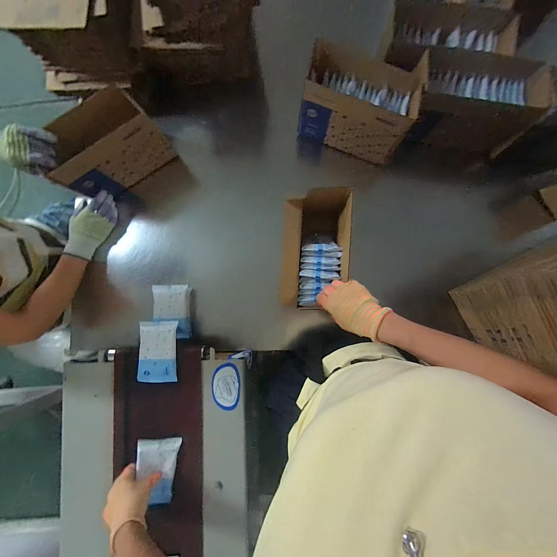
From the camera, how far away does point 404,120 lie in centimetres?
53.1

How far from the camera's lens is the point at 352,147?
25.03 inches

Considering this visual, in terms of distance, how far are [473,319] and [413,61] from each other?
576 millimetres

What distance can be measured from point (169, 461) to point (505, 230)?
1.03 metres

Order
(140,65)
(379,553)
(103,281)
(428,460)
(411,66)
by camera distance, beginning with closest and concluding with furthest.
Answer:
(379,553), (428,460), (411,66), (140,65), (103,281)

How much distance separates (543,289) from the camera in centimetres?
41.4

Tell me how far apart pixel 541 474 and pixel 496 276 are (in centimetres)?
47.3

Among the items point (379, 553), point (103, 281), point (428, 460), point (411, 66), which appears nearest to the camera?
point (379, 553)

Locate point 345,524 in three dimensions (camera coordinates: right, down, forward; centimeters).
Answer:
(4.2, 15.5, 15.8)

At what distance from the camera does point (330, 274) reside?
0.54m

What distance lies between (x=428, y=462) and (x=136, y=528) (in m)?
0.49

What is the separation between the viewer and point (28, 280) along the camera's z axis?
585 mm

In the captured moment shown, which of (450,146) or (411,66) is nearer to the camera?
(411,66)

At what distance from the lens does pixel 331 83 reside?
22.16 inches

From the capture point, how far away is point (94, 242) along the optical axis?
2.146 feet

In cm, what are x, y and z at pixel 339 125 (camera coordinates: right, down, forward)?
(14.2, -35.8, 58.8)

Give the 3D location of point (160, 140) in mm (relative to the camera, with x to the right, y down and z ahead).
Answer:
(-288, -335, 615)

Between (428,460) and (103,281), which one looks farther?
(103,281)

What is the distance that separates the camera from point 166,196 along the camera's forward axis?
2.322 ft

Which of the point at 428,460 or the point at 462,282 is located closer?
the point at 428,460

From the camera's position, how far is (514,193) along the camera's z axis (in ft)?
2.28

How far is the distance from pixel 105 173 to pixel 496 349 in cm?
99.0

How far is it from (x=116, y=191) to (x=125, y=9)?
0.36 m
